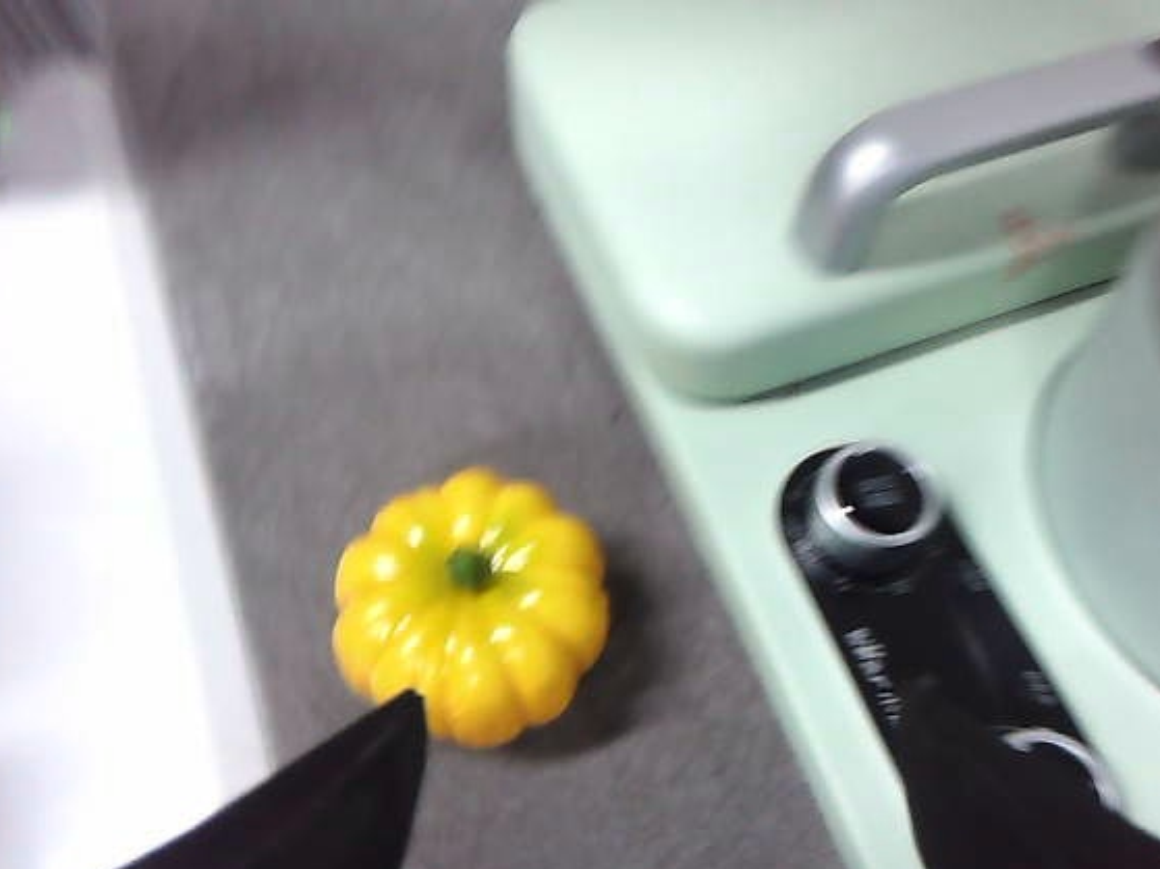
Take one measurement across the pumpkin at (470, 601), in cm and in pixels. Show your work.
Physical span ≈ 7.9 cm
Edges: (353, 541), (591, 663)
Apparent span = √((591 - 353)² + (663 - 541)²) = 267 px
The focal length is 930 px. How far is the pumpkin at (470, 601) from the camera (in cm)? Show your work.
Depth = focal length · physical span / apparent span = 930 · 7.9 / 267 = 27.5 cm
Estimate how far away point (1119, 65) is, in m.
0.258
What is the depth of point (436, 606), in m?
0.261
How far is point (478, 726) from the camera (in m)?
0.261
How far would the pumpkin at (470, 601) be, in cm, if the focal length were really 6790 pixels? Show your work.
Depth = focal length · physical span / apparent span = 6790 · 7.9 / 267 = 200.9 cm
